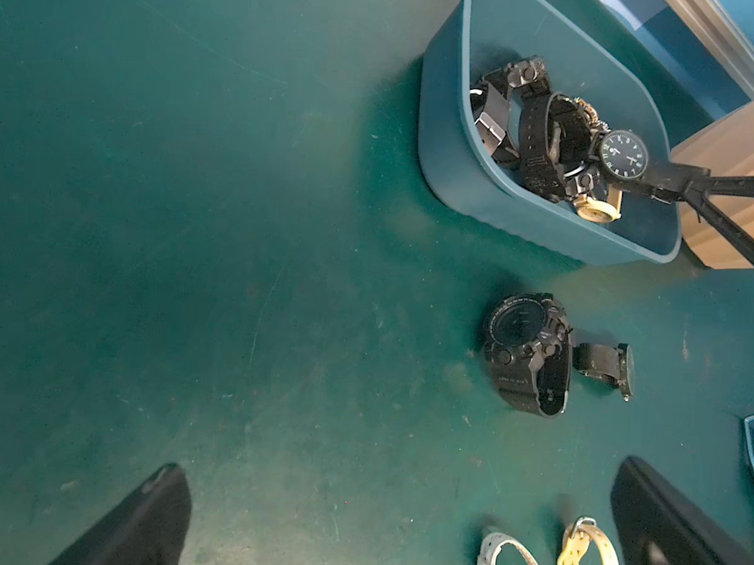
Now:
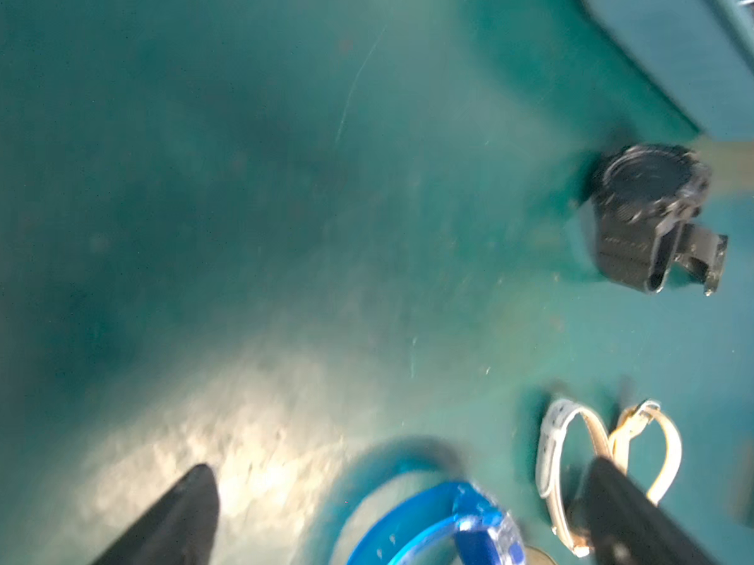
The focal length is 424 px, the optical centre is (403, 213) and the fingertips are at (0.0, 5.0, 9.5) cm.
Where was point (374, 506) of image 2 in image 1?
out of view
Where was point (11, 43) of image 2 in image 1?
[14, 362]
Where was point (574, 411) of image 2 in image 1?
[500, 545]
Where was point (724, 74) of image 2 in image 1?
[562, 231]
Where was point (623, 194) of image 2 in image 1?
[502, 340]
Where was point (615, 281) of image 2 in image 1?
[521, 410]
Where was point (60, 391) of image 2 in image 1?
out of view
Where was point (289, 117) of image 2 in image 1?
[211, 354]
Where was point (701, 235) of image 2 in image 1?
[598, 351]
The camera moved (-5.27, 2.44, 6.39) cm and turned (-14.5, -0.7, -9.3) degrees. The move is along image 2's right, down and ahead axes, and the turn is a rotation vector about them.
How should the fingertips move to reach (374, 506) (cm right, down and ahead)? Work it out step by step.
Match in image 1: out of view, so can't triangulate
Depth by eye ~ 16.7 cm
Right of the camera ~ -1.1 cm
Down from the camera ~ 10.8 cm
From the fingertips = (right, down, depth) - fingertips = (-1.1, 10.8, 16.7) - (0.0, 5.0, 9.5) = (-1.1, 5.8, 7.2) cm
Between the fingers? no
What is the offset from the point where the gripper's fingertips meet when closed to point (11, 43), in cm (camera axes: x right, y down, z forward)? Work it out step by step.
Match in image 1: (14, 362)
Lens distortion: small, but non-square pixels can throw off triangulation
Depth by eye ~ 10.1 cm
Right of the camera ~ -9.4 cm
Down from the camera ~ -3.8 cm
From the fingertips = (right, down, depth) - fingertips = (-9.4, -3.8, 10.1) - (0.0, 5.0, 9.5) = (-9.4, -8.8, 0.6) cm
Between the fingers? no
